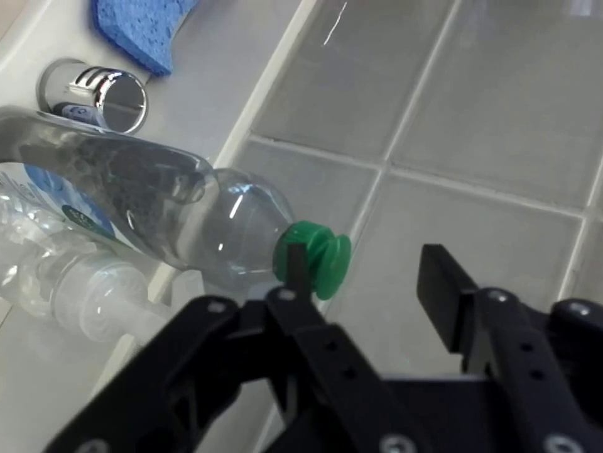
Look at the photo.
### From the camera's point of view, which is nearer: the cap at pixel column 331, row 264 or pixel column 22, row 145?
the cap at pixel column 331, row 264

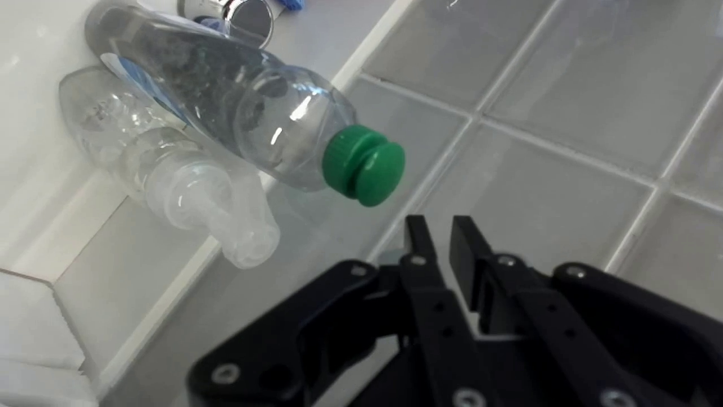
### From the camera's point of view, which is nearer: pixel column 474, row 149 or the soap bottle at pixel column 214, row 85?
the soap bottle at pixel column 214, row 85

